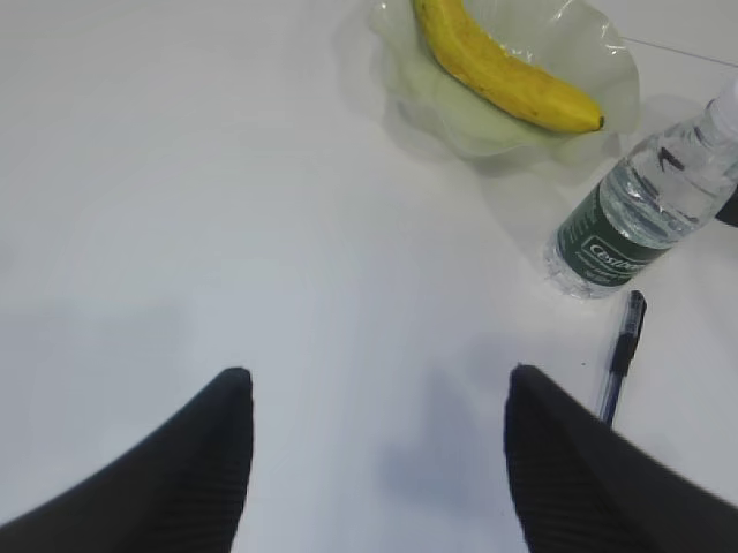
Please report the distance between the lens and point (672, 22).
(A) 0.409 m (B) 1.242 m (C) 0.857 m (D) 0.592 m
D
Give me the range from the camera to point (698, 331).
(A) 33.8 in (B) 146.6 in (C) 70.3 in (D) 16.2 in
D
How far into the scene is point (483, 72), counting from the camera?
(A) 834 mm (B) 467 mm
B
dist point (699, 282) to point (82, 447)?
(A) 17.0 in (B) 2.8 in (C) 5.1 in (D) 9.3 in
A
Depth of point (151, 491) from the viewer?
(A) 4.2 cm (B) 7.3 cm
B
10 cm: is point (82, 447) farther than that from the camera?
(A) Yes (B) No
A
